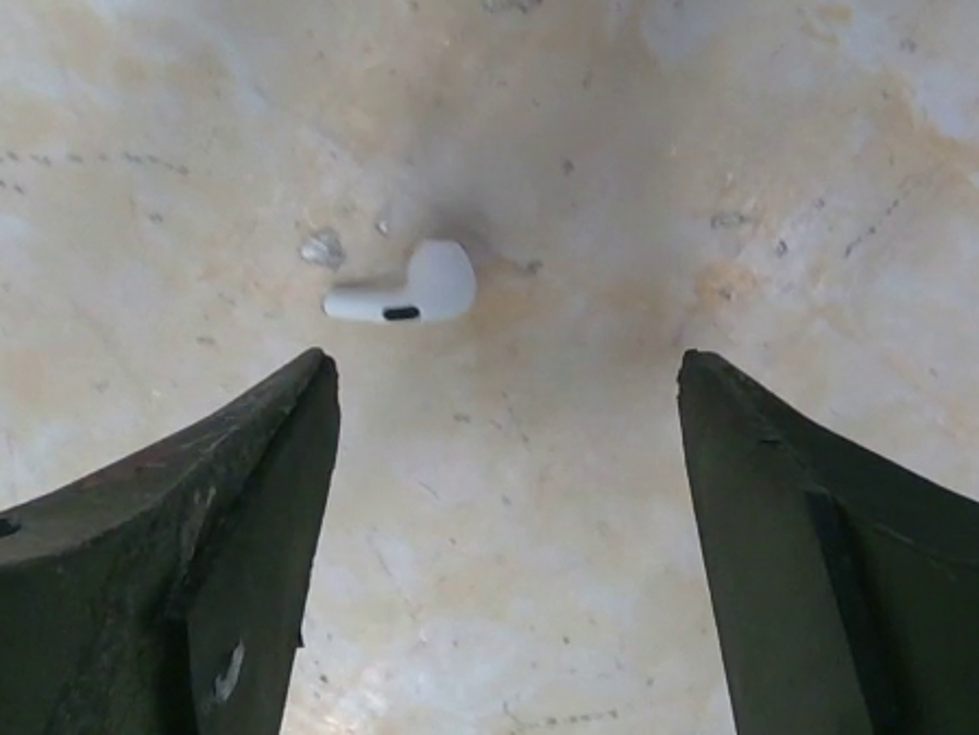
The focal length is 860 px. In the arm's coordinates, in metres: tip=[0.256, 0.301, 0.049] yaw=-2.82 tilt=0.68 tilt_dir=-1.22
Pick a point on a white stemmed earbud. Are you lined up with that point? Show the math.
White stemmed earbud: at (441, 284)
Where the gripper would land if it went straight down: (519, 310)
Offset right in the image ≈ -0.016 m
Offset up in the image ≈ 0.006 m
Image right, in the arm's axes = (cos(yaw), sin(yaw)) = (cos(-2.82), sin(-2.82)) = (-0.949, -0.316)
Image up, in the arm's axes = (-sin(yaw), cos(yaw)) = (0.316, -0.949)
Move = offset right · image right + offset up · image up = -0.016 · (-0.949, -0.316) + 0.006 · (0.316, -0.949) = (0.017, -0.001) m
New position = tip + move = (0.256, 0.301) + (0.017, -0.001) = (0.273, 0.300) m
Length of the move = √(0.017² + (-0.001)²) = 0.017 m
Lined up (within 0.02 m)? 0.017 < 0.02, so yes
